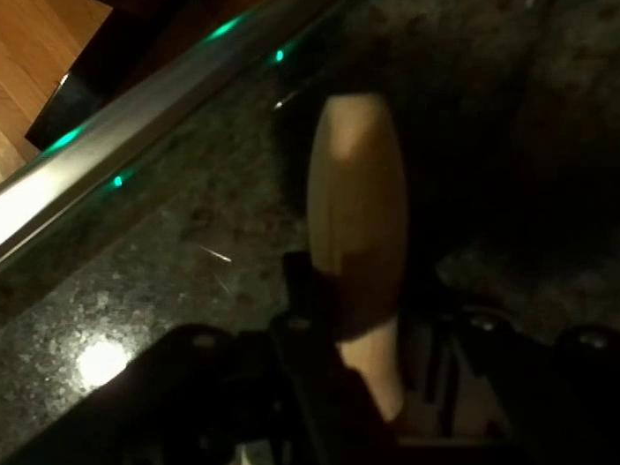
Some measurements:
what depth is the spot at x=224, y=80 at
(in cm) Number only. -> 19.4
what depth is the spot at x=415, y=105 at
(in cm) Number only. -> 18.5
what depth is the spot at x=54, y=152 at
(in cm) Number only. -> 23.1
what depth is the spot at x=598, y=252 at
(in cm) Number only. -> 19.6
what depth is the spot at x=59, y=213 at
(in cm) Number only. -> 19.8
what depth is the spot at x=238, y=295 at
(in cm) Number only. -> 19.6
